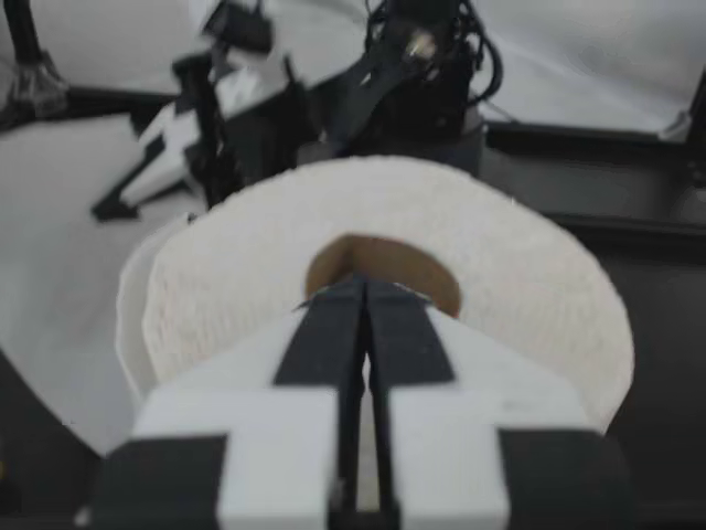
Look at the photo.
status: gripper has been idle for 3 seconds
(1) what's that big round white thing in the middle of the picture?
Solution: it looks like a roll of paper, such as paper towel or toilet paper, seen from its end.
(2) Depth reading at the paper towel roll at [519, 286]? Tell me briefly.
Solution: I'd estimate 20.6 cm.
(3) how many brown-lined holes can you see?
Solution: there's one, in the middle of the white round object.
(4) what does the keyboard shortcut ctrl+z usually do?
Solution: undoes the last action
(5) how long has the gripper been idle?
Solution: 3 seconds
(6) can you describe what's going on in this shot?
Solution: a gripper with black and white fingers is reaching toward a white paper roll with a cardboard core. behind it there's black and white machinery with cables, on or near a dark surface, with pale sheeting in the background.
